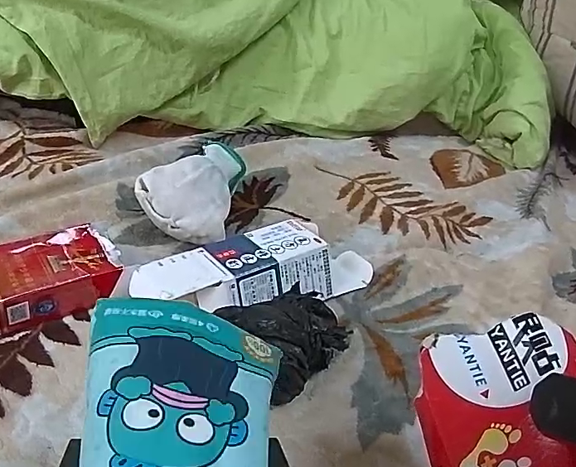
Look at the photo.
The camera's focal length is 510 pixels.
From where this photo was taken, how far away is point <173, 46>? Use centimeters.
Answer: 51.1 cm.
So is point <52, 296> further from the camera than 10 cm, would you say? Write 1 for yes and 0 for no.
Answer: 1
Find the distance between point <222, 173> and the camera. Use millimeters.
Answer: 364 mm.
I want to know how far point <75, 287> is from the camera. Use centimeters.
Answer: 25.7 cm.
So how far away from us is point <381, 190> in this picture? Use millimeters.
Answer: 487 mm.
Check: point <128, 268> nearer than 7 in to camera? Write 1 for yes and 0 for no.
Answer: 0
